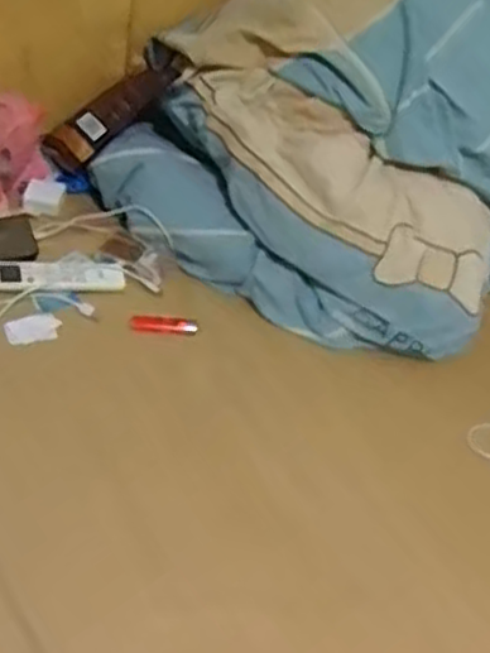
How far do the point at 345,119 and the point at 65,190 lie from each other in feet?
1.246

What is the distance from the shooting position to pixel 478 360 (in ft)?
3.683

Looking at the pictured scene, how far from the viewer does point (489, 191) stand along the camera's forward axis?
113.4 cm

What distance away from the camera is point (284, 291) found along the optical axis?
3.594ft

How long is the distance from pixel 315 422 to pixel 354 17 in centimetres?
49.5

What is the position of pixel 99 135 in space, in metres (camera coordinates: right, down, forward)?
(-0.196, -0.252, 1.162)

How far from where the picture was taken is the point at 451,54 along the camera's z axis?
3.570ft

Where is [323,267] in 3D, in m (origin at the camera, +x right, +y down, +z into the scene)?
(0.093, -0.070, 1.087)

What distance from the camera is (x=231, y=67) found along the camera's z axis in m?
1.135

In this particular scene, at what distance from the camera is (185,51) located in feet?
3.829

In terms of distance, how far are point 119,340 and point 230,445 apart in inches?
7.57

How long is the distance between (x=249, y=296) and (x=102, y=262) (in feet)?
0.629

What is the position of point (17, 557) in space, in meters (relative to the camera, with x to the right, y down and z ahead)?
(-0.234, 0.238, 0.860)

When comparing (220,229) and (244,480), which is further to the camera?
(220,229)

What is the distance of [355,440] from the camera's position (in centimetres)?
97.6

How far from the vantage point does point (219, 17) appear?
1191mm

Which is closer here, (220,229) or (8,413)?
(8,413)

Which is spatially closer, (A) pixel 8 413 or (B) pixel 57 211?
(A) pixel 8 413

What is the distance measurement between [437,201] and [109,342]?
0.433 m

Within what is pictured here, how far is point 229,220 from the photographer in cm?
111.0

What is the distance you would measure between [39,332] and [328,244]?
1.199 feet
